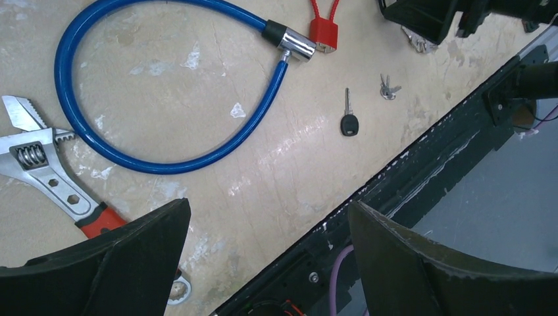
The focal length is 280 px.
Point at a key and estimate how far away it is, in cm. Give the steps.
Pixel: (349, 122)
Edge pixels: (349, 93), (349, 135)
Apparent size = 135 − 93 = 42 px
Physical size ≈ 5.7 cm
Distance from the camera = focal length × physical size ÷ apparent size = 280 × 5.7 ÷ 42 = 38.0 cm
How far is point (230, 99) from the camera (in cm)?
31.1
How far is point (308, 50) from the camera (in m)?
0.315
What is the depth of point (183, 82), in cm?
28.9
